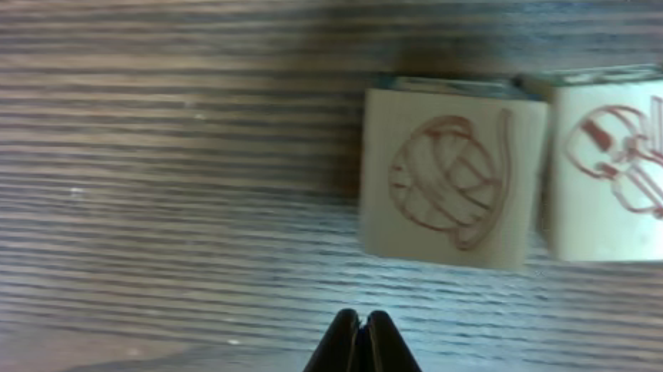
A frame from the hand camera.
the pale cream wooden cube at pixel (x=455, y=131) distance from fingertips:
0.05 m
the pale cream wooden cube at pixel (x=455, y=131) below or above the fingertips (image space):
above
